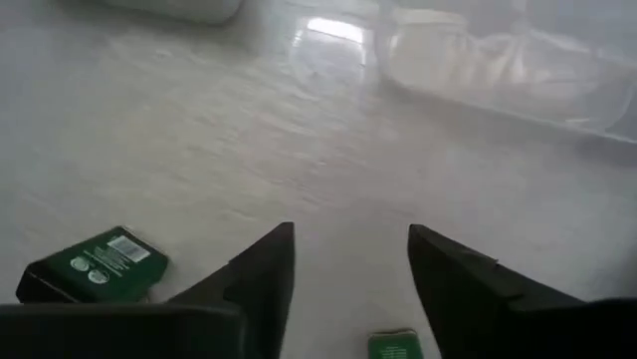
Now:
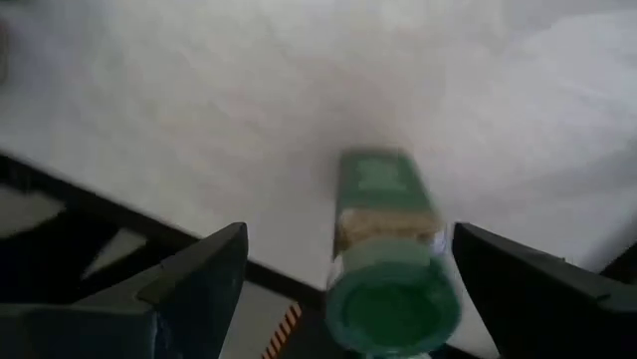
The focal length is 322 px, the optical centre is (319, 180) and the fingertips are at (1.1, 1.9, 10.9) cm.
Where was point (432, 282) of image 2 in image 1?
out of view
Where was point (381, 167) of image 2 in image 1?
[397, 350]
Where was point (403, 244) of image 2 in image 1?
out of view
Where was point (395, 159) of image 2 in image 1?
[408, 338]
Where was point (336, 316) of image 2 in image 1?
out of view
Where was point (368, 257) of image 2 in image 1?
out of view
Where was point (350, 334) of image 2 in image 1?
out of view
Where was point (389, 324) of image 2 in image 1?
out of view
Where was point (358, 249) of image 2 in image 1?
out of view
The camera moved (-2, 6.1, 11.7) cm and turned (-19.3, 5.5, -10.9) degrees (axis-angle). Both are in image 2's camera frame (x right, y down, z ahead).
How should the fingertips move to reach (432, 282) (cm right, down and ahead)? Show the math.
Same point in image 1: out of view, so can't triangulate
Estimated depth ~ 9.8 cm
Right of the camera = (x - centre x) * depth / focal length = (432 - 319) * 9.8 / 322 = 3.4 cm
Down from the camera = (y - centre y) * depth / focal length = (282 - 180) * 9.8 / 322 = 3.1 cm
Offset = (right, down, depth) - fingertips = (3.4, 3.1, 9.8) - (1.1, 1.9, 10.9) = (2.3, 1.2, -1.1) cm
Would closing now pinch that exact spot? maybe
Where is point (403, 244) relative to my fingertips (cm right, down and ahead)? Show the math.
Same point in image 1: out of view, so can't triangulate
Estimated depth ~ 11.1 cm
Right of the camera = (x - centre x) * depth / focal length = (403 - 319) * 11.1 / 322 = 2.9 cm
Down from the camera = (y - centre y) * depth / focal length = (244 - 180) * 11.1 / 322 = 2.2 cm
Offset = (right, down, depth) - fingertips = (2.9, 2.2, 11.1) - (1.1, 1.9, 10.9) = (1.8, 0.3, 0.2) cm
Would closing now pinch that exact spot? yes
